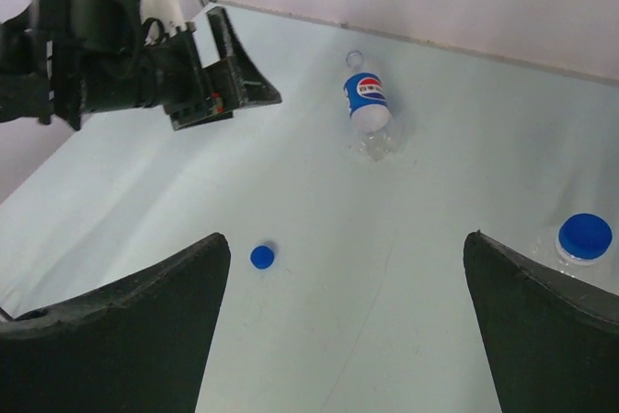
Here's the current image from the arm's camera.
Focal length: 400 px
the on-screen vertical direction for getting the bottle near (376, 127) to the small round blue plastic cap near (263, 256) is down
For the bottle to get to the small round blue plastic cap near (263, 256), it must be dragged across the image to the left.
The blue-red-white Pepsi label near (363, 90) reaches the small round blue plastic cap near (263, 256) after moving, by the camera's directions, 5.4 inches to the left, 9.4 inches down and 2.6 inches back.
